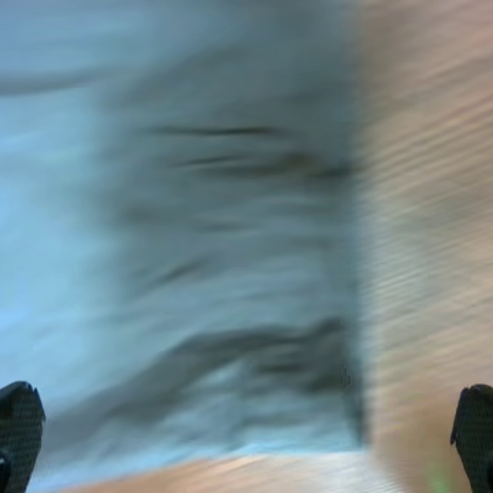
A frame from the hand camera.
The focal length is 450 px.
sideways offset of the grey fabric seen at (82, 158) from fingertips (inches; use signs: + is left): 2.5
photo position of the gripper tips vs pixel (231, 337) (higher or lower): lower
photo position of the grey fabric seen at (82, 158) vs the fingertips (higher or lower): higher
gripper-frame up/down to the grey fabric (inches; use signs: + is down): -1.2
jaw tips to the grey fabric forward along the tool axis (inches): 3.8
